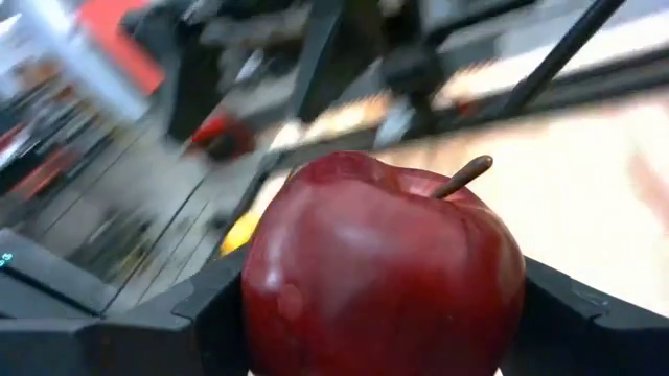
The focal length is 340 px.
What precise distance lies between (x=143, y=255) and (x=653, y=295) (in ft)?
9.693

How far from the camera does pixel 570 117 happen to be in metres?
0.466

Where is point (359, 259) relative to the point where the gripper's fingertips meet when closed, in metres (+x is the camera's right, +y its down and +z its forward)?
(-0.006, -0.007, -0.049)

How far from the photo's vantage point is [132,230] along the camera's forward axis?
301.4cm

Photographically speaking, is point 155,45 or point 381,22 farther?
point 155,45

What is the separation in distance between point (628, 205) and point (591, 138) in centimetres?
11.3

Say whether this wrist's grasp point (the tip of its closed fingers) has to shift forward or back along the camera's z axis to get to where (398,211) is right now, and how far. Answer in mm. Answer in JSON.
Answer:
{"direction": "back", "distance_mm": 45}

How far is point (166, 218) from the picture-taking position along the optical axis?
2.881m

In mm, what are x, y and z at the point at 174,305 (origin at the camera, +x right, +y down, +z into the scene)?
(-31, 22, 63)

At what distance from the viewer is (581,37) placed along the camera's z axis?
423 millimetres

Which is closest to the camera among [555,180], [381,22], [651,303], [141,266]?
[381,22]

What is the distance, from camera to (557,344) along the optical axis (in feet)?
0.220

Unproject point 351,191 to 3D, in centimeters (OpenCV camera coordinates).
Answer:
(0.3, 0.0, 6.8)

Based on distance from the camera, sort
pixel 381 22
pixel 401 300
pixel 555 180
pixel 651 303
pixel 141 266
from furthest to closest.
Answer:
pixel 141 266 → pixel 555 180 → pixel 651 303 → pixel 381 22 → pixel 401 300

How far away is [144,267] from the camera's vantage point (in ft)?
8.131

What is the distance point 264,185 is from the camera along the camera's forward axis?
0.723 m

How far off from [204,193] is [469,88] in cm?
261.9

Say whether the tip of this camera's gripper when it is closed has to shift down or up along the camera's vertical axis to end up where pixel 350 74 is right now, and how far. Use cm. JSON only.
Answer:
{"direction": "up", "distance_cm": 7.9}

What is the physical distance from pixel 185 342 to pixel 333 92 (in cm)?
13.1

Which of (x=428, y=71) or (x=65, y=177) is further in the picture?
(x=65, y=177)

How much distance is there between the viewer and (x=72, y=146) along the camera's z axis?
2949 millimetres

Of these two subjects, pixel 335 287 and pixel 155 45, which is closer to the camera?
pixel 335 287

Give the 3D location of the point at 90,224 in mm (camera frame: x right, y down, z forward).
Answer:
(-2158, 287, 2928)

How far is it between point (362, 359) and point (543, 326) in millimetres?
41

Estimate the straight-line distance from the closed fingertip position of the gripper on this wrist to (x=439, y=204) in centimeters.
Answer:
4.5

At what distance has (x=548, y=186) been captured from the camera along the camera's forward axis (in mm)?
411

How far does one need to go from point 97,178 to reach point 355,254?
3.753 m
